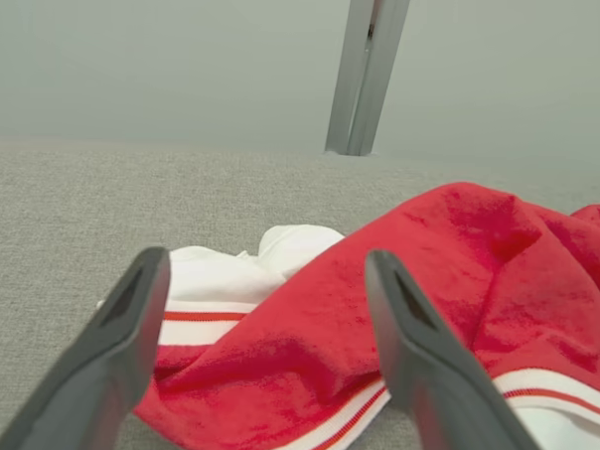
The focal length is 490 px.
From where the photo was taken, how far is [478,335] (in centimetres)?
21.1

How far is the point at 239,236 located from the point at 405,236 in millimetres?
116

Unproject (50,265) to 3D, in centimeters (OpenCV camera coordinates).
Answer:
(-13.7, 2.2, 25.2)

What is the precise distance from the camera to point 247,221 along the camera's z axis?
0.313 meters

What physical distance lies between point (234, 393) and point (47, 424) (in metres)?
0.122

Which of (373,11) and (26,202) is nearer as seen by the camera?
(26,202)

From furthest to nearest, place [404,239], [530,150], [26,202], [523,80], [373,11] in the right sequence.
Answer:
[530,150], [523,80], [373,11], [26,202], [404,239]

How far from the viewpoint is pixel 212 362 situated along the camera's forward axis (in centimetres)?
17.0

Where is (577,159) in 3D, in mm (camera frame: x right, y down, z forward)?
(447, -106, 828)

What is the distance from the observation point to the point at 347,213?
33.8cm

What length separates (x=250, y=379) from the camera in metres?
0.180

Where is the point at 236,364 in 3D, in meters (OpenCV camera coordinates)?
(-0.023, 0.051, 0.175)

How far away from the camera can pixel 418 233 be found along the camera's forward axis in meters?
0.219

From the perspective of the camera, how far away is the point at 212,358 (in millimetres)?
171

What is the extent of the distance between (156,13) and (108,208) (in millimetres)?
419

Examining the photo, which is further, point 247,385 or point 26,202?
point 26,202

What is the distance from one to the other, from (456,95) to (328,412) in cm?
65.3

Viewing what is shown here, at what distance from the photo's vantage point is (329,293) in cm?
19.7

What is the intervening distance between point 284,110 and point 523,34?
34.7 centimetres

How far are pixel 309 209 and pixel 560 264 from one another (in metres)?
0.163

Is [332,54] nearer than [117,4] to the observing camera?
No

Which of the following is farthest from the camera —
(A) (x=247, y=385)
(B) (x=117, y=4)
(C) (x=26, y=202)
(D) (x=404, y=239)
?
(B) (x=117, y=4)

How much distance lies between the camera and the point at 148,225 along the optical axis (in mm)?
295
